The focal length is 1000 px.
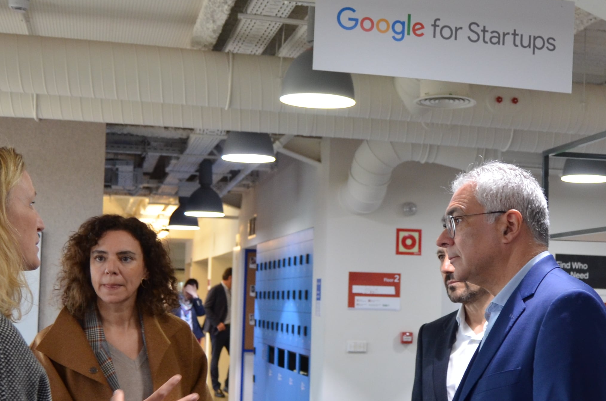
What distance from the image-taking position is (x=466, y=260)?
209 centimetres

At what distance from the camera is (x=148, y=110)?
7.45 metres

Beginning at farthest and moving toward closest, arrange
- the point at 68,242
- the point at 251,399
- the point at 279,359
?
the point at 251,399, the point at 279,359, the point at 68,242

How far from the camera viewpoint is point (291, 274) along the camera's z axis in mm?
10484

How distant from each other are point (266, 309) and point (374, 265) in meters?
3.17

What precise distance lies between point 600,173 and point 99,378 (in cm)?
613

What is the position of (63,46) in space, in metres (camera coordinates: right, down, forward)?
(-1.37, -0.89, 6.16)

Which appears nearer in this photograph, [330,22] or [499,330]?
[499,330]

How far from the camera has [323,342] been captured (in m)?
8.83

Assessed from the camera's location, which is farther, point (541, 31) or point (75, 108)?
point (75, 108)

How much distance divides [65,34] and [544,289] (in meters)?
6.10

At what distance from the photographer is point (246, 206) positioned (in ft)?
46.2

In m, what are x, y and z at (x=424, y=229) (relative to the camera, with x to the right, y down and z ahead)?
(1.12, 0.26, 9.13)

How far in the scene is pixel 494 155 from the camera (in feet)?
28.7

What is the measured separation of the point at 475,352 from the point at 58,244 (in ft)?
22.8

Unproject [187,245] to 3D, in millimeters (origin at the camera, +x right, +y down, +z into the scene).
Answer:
(-2600, 1049, 23575)

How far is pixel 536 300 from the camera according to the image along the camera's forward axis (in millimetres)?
1855

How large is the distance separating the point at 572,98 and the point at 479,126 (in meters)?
0.66

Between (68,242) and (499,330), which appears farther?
(68,242)

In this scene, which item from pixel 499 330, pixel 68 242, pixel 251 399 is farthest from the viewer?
pixel 251 399

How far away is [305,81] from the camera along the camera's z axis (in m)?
5.41

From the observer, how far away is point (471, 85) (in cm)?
625

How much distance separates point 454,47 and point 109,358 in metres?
2.01
